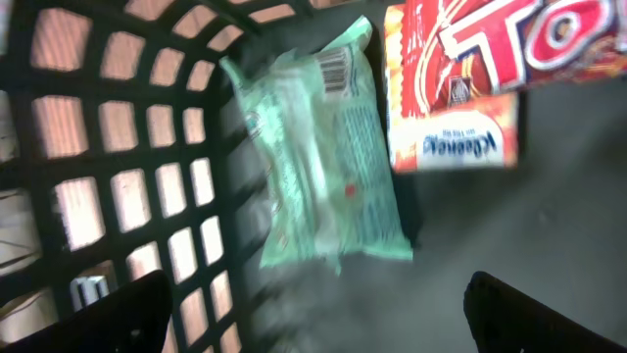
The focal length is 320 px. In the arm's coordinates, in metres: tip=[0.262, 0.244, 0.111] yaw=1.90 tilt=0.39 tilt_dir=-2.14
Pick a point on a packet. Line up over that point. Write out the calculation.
Packet: at (308, 104)
Going straight down, the gripper lands at: (344, 231)
Offset right in the picture ≈ -0.017 m
Offset up in the picture ≈ 0.059 m
Picture right, in the arm's axes = (cos(yaw), sin(yaw)) = (cos(1.90), sin(1.90)) = (-0.323, 0.946)
Picture up, in the arm's axes = (-sin(yaw), cos(yaw)) = (-0.946, -0.323)
Move = offset right × picture right + offset up × picture up = -0.017 × (-0.323, 0.946) + 0.059 × (-0.946, -0.323) = (-0.050, -0.035) m
Goal = tip + move = (0.262, 0.244) + (-0.050, -0.035) = (0.212, 0.209) m
Length of the move = √((-0.050)² + (-0.035)²) = 0.061 m
Lined up before moving (within 0.02 m)? 0.061 ≥ 0.02, so no
